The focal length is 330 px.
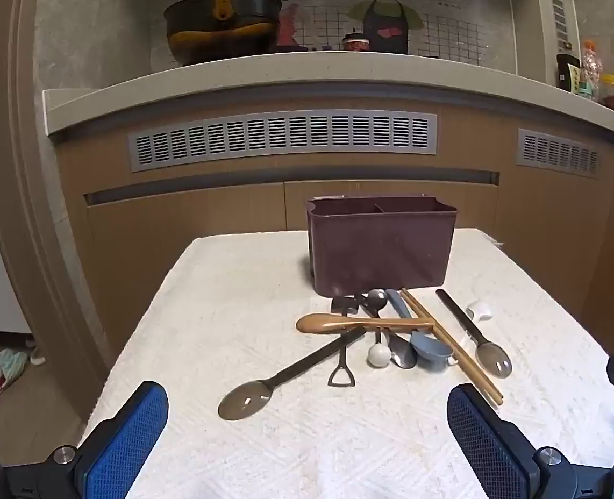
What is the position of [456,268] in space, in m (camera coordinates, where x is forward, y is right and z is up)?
(0.465, 0.226, -0.024)

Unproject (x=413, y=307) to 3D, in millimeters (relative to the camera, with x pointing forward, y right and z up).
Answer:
(373, 126, -67)

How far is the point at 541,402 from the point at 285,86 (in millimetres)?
589

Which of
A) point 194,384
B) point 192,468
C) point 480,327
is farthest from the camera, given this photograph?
point 480,327

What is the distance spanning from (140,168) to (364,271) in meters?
0.48

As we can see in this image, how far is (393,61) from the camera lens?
1.633 ft

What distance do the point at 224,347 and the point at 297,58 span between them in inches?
18.41

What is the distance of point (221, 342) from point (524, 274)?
1.474ft

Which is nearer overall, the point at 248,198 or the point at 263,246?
the point at 263,246

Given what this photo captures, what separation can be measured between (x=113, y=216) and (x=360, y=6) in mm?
1026

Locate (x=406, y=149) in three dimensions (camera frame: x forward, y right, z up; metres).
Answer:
(0.583, 0.184, 0.191)

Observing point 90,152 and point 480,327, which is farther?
point 90,152

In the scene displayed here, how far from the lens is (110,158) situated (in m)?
0.58

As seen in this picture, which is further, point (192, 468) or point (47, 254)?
point (47, 254)

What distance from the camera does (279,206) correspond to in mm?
627

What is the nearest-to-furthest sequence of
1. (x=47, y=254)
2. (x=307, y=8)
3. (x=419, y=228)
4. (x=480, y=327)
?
1. (x=480, y=327)
2. (x=419, y=228)
3. (x=47, y=254)
4. (x=307, y=8)

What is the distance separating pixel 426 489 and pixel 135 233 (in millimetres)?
680

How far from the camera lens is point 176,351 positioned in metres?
0.31

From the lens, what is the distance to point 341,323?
0.34 m

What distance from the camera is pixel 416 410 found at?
9.29 inches

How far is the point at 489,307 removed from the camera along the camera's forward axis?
35.7cm

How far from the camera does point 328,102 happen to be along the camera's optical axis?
1.814ft

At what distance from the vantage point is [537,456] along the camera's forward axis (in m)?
0.06
